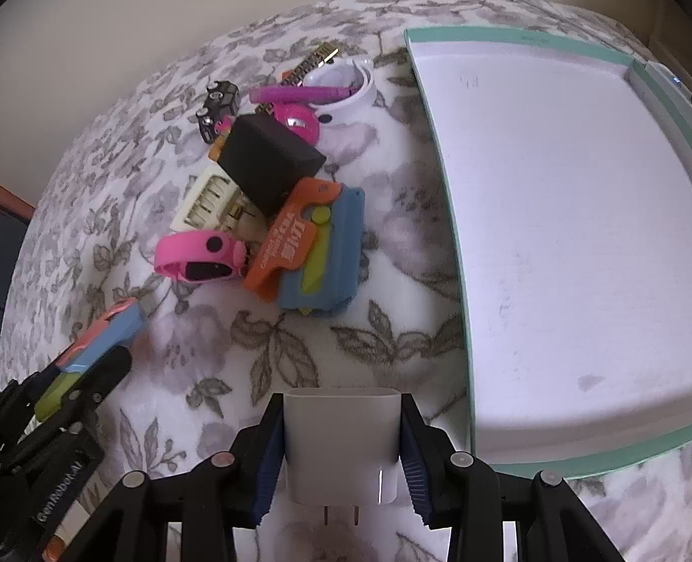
**Estimate the distance from the camera to the spot at (x=105, y=244).**
About 24.7cm.

**From where this photo was taken, how far away is the spot at (x=267, y=217)?**
About 17.2cm.

**How much farther off is the spot at (x=141, y=163) than the spot at (x=347, y=165)?**
About 9.5cm.

**Give me the range from the camera to the spot at (x=78, y=330).**
About 22.2cm.

**what's the real distance the spot at (x=141, y=163) to the spot at (x=150, y=372)**
About 24.5cm.

**What depth does the camera see the spot at (x=306, y=419) at?**
About 9.1cm.

